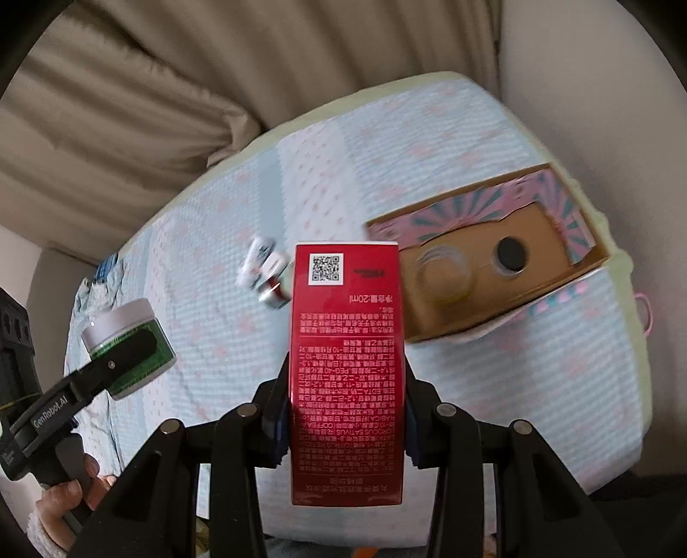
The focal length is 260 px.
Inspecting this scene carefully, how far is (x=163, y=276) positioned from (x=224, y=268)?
29.0 cm

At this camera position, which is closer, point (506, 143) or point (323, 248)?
point (323, 248)

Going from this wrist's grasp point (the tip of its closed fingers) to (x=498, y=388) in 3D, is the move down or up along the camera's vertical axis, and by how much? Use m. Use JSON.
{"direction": "down", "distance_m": 0.095}

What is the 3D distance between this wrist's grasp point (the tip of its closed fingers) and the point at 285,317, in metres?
0.357

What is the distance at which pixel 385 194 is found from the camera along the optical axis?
0.465 m

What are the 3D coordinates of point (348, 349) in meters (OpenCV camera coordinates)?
(0.002, 0.018, 0.085)

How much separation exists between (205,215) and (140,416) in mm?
640

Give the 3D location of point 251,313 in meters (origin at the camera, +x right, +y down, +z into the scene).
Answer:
(-0.182, 0.040, 0.500)

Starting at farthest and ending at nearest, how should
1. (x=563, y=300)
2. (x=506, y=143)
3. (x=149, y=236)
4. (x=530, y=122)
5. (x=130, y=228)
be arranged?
(x=130, y=228), (x=149, y=236), (x=530, y=122), (x=506, y=143), (x=563, y=300)

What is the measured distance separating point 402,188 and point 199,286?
0.515m

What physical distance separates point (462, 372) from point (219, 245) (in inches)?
23.37

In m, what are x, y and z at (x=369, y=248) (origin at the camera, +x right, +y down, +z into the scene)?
(0.010, -0.016, 0.095)

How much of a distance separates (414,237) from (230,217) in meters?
0.471

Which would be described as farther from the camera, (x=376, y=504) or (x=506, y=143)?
(x=506, y=143)

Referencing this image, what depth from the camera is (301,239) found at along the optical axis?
50.7 cm

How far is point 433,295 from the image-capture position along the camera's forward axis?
0.380 meters

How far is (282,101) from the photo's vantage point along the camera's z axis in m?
0.648

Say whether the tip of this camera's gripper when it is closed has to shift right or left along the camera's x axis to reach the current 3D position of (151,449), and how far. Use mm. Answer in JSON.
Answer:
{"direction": "left", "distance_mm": 56}

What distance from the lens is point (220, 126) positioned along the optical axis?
2.131 feet

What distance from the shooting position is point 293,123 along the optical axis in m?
0.662

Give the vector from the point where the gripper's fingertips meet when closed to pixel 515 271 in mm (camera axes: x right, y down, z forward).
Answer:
(240, -67, 181)

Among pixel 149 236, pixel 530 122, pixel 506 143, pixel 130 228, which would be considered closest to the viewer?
pixel 506 143

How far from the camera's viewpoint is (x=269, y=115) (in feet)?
2.240

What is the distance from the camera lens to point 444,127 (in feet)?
1.510

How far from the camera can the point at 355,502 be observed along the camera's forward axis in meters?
0.074

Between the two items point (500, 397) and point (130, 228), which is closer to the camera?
point (500, 397)

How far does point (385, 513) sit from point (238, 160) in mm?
938
